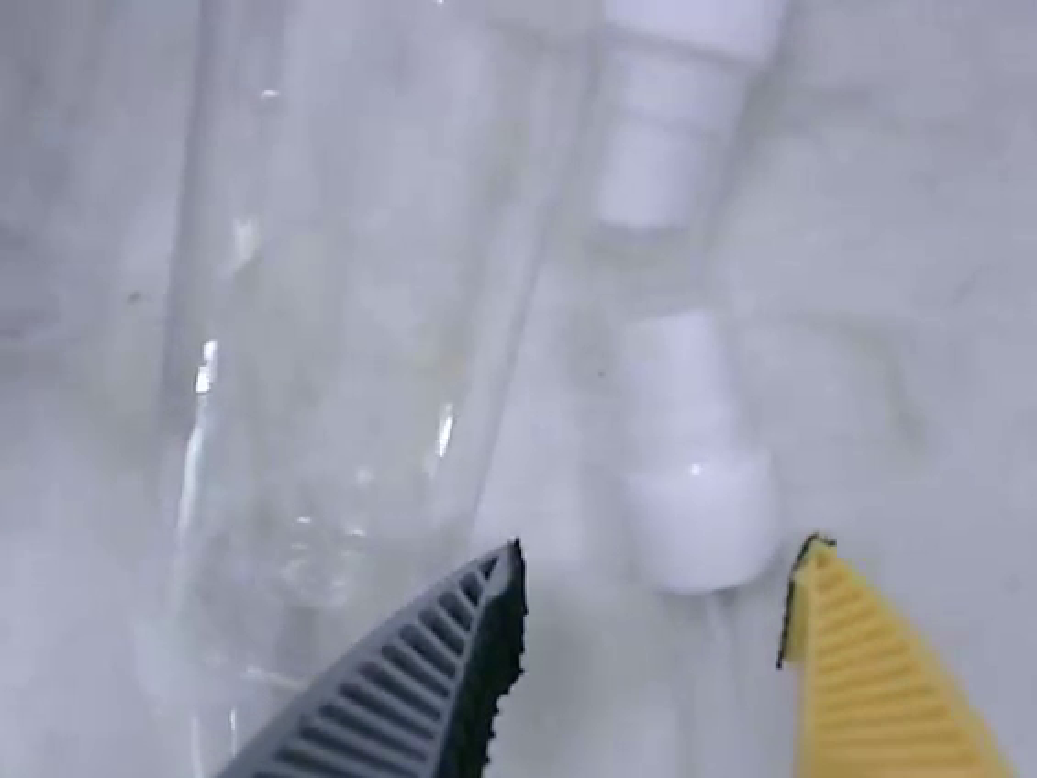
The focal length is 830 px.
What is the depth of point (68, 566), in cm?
17.0
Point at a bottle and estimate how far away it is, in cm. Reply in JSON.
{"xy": [377, 145], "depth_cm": 13.8}
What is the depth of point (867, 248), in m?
0.133
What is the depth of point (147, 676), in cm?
17.7
